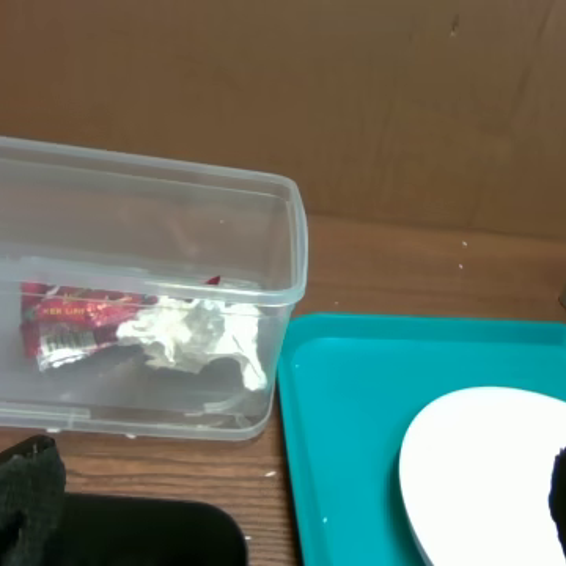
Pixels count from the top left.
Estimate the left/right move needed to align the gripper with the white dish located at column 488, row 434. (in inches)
I'd say 4.6 inches right.

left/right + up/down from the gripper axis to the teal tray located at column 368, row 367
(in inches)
Move 1.7 inches right and 6.0 inches down.

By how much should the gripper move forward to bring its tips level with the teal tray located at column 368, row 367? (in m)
Approx. 0.247 meters.

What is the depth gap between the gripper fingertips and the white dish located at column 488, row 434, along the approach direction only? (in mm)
I'd say 183 millimeters.

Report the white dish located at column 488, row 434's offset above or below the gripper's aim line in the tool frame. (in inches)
It's 6.3 inches down.

